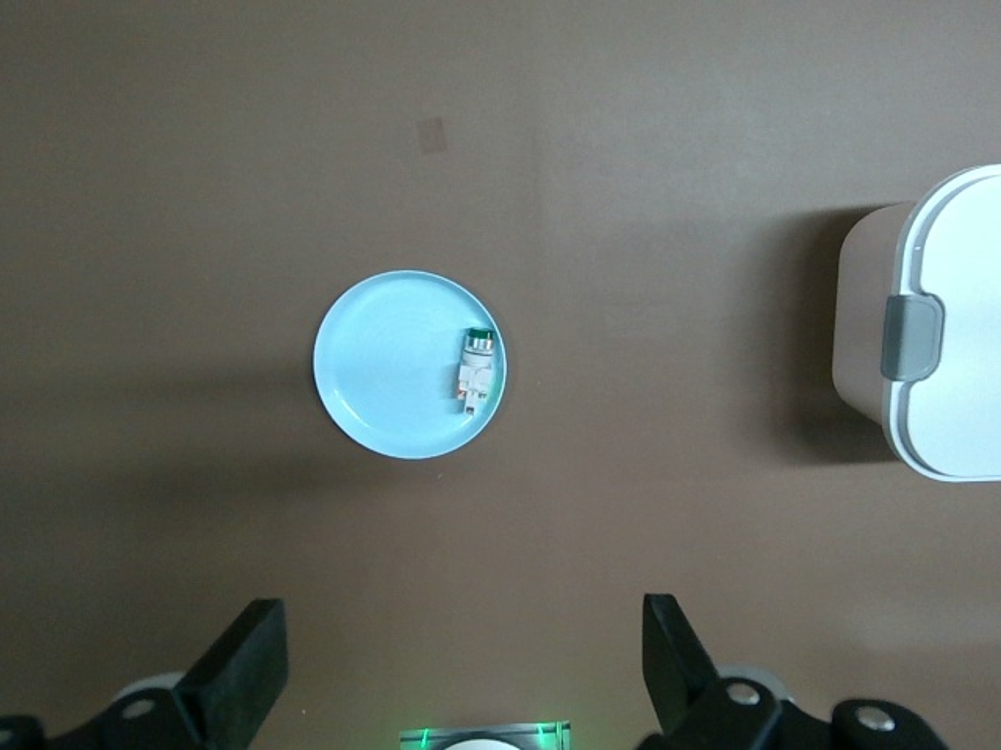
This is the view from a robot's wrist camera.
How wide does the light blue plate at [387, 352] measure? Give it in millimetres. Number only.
185
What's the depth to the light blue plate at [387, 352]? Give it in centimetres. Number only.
59.4
